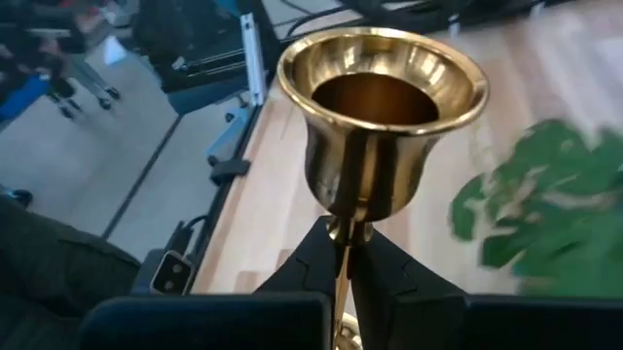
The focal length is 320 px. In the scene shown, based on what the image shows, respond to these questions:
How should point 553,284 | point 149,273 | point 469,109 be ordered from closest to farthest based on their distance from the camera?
1. point 469,109
2. point 553,284
3. point 149,273

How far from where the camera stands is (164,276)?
1.025 feet

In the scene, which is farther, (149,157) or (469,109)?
(149,157)

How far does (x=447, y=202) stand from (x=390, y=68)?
0.25 meters

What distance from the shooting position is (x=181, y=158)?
6.530ft

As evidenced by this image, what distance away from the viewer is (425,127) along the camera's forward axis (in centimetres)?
6.2

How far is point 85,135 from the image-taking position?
8.698 ft

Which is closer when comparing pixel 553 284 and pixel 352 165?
pixel 352 165

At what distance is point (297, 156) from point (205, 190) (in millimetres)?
1415

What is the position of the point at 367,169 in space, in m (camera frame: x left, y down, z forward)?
(-0.012, -0.001, 0.068)

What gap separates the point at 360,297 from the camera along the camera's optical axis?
79 mm

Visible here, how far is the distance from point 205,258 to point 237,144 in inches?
7.46

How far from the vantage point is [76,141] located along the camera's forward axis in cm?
263.9

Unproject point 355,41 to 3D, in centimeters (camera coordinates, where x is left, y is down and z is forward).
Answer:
(-1.2, -3.7, 8.7)

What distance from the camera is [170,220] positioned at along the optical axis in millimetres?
1655

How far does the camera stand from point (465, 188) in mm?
222

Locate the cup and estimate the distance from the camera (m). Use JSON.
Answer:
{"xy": [383, 107], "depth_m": 0.091}

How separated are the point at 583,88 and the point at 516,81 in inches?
2.54
